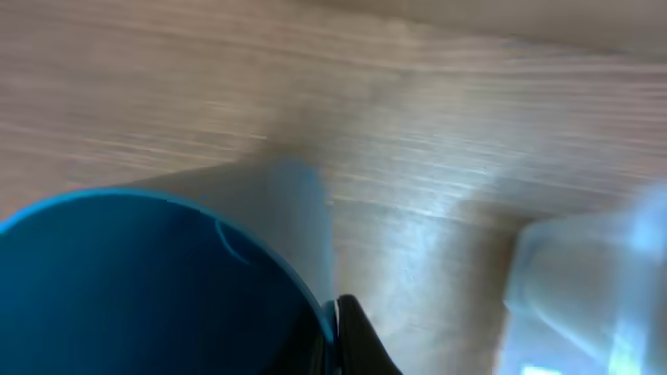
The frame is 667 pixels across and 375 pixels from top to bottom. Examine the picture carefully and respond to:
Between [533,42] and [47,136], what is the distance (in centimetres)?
43.6

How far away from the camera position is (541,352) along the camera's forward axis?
0.265m

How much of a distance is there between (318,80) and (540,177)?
20.4cm

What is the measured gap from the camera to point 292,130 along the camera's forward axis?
0.959 feet

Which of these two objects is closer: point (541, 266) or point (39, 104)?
point (541, 266)

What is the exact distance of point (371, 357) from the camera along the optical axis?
6.0 cm

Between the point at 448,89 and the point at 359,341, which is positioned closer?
the point at 359,341

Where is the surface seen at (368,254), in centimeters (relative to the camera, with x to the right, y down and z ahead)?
(2.8, 5.5, 28.1)

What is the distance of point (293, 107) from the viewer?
0.294 metres

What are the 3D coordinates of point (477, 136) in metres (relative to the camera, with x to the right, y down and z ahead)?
(0.120, -0.043, 0.283)

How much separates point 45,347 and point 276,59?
0.261 m

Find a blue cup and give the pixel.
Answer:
(137, 281)

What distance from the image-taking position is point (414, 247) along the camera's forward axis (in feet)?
0.916

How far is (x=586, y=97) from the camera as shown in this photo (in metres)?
0.280

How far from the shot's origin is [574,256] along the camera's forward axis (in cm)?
26.9

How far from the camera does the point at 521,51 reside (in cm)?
28.6

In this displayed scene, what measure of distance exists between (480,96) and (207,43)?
244 millimetres

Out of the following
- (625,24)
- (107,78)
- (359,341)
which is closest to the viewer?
(359,341)
